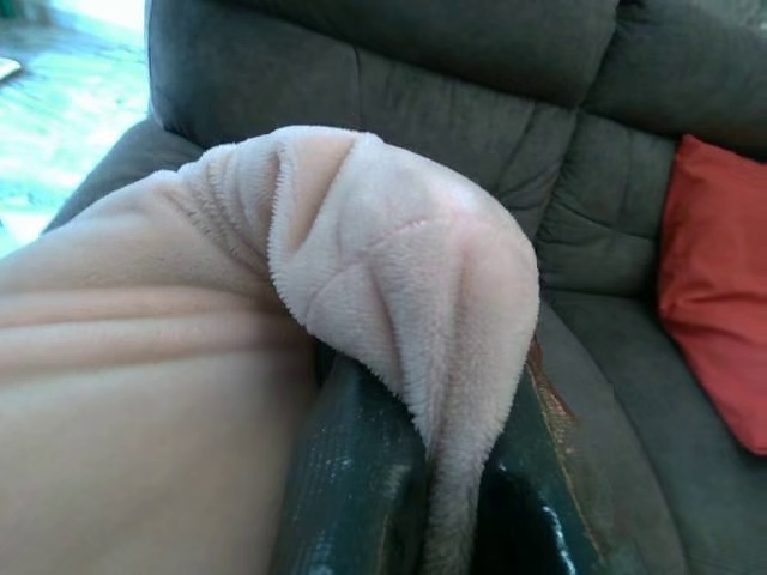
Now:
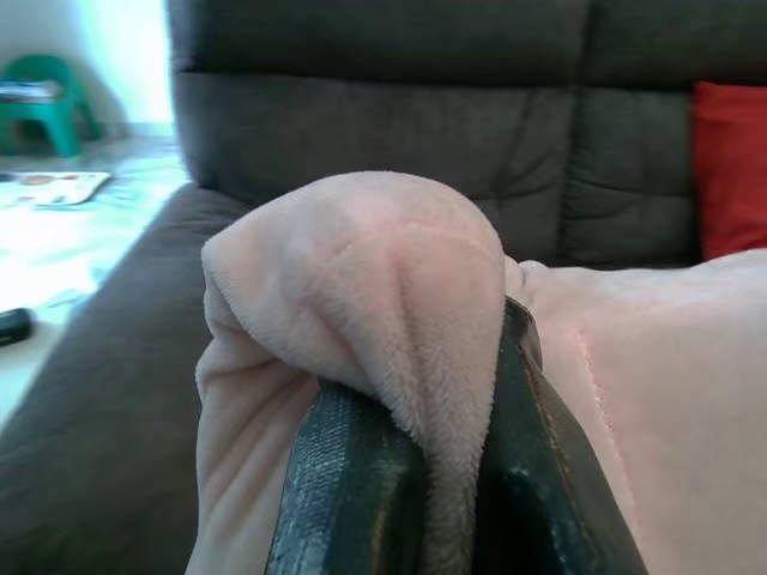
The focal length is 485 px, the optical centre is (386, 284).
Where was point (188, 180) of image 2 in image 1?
[154, 118]
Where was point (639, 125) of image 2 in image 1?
[627, 163]
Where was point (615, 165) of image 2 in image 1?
[597, 198]
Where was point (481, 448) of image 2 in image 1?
on the gripper
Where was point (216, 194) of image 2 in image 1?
[187, 144]
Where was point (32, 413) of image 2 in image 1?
out of view
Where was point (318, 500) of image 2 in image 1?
on the gripper
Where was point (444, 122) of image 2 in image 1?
[450, 119]
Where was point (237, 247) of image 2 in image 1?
moved
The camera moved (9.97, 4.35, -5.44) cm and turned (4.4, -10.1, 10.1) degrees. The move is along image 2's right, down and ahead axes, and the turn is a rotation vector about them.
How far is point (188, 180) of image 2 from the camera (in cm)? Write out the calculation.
Match in image 1: (154, 118)
Lens distortion: small
Corrected for the turn = (154, 118) rotated by (-4.4, 10.1, -10.1) degrees = (235, 200)
Parallax in x = 235 - 188 = 47 px
Pixels from centre = 235 - 386 = -151 px
Depth = (focal length × move right - pixels from centre × move ahead) / parallax = (485 × 9.97 - (-151) × (-5.44)) / 47 = (4835.45 - 821.44) / 47 = 4014.01 / 47 = 85.4 cm
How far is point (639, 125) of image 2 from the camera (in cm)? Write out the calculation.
Match in image 1: (627, 163)
Lens distortion: small
Corrected for the turn = (627, 163) rotated by (-4.4, 10.1, -10.1) degrees = (713, 140)
Parallax in x = 713 - 639 = 74 px
Pixels from centre = 713 - 386 = 327 px
Depth = (focal length × move right - pixels from centre × move ahead) / parallax = (485 × 9.97 - 327 × (-5.44)) / 74 = (4835.45 - (-1778.88)) / 74 = 6614.33 / 74 = 89.4 cm
